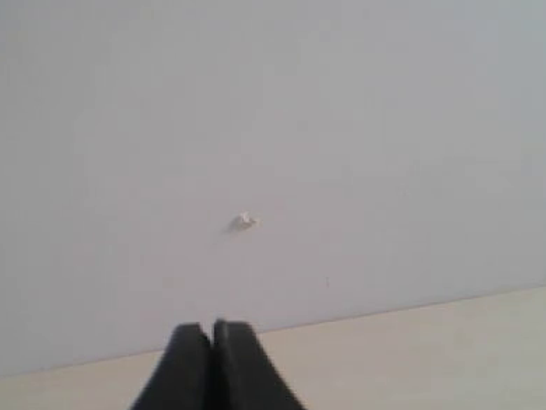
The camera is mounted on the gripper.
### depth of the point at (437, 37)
~73.4 cm

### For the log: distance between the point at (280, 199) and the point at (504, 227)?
~26.4 cm

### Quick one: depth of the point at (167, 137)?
~68.0 cm

